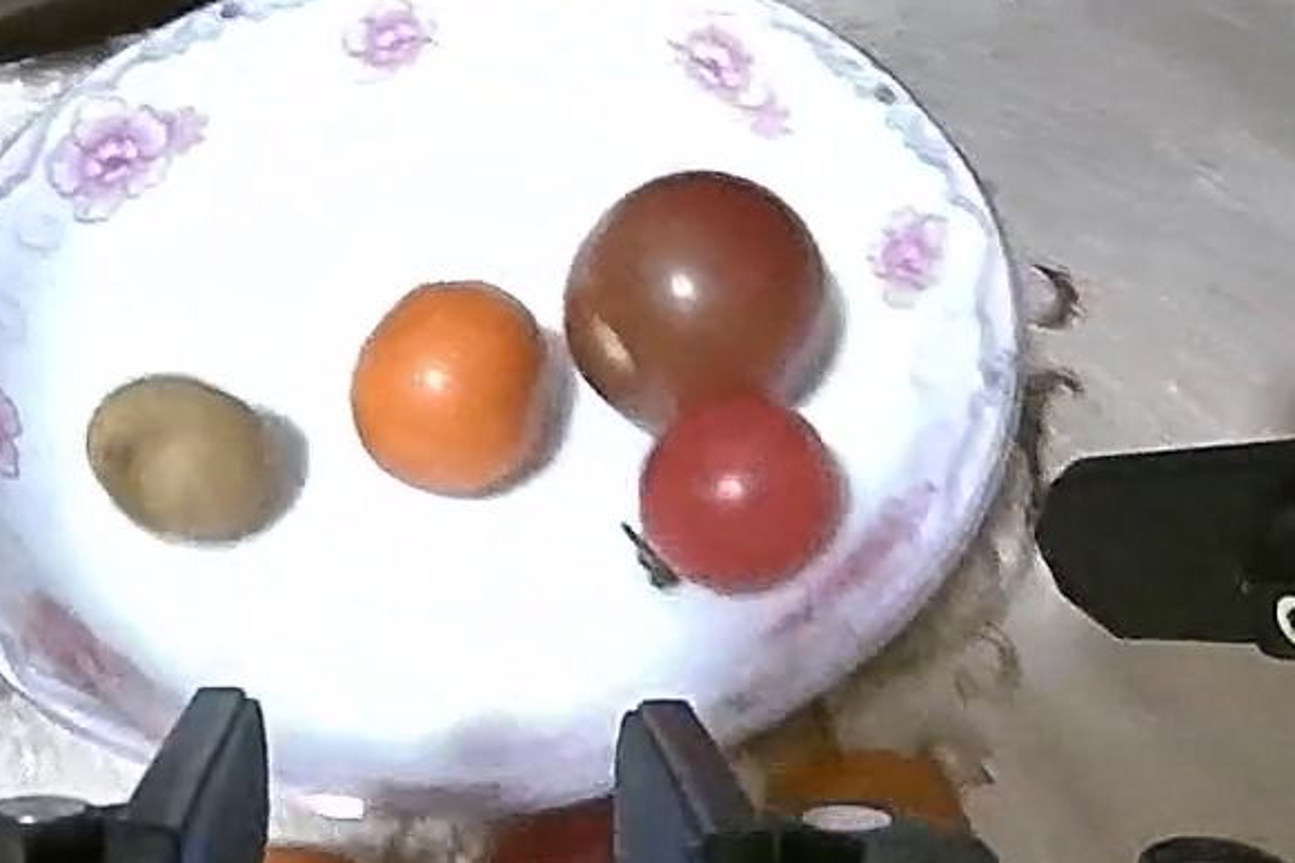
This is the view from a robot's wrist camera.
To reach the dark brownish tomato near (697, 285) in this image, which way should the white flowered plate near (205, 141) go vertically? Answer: down
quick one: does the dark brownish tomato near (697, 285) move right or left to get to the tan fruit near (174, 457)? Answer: left
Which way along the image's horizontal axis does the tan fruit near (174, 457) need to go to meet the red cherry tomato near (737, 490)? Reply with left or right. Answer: right
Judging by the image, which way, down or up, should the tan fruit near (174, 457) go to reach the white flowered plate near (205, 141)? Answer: up
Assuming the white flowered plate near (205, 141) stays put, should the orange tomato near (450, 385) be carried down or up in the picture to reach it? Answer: up
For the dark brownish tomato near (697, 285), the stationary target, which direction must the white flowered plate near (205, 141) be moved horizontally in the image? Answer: right
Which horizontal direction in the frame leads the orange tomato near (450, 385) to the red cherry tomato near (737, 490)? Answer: right
